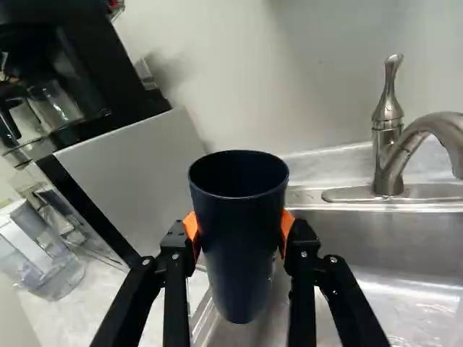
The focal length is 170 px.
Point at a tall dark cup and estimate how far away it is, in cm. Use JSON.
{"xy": [236, 186], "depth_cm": 16.6}
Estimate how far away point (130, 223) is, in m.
0.376
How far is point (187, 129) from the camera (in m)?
0.527
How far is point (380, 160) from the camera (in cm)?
33.1
